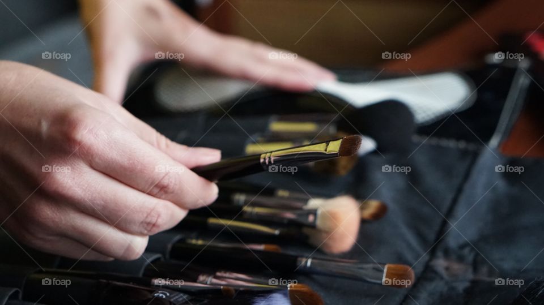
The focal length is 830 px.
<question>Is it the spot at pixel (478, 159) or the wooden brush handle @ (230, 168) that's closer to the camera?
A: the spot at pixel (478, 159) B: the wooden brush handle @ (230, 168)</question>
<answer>B: the wooden brush handle @ (230, 168)</answer>
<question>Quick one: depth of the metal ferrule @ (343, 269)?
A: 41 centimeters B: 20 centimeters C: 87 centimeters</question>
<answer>A: 41 centimeters</answer>
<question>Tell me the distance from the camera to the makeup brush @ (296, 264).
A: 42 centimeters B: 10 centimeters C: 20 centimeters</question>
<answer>A: 42 centimeters</answer>
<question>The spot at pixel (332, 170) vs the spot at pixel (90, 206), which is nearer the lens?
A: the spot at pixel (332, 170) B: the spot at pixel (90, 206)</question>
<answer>B: the spot at pixel (90, 206)</answer>
